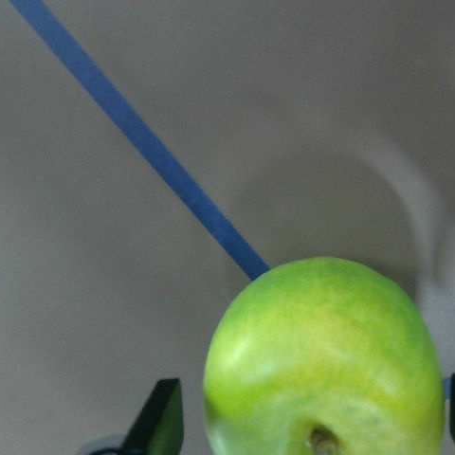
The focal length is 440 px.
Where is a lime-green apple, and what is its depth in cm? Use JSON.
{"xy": [321, 365], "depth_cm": 11.6}
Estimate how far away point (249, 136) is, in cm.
16.2
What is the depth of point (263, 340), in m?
0.123
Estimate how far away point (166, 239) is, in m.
0.184
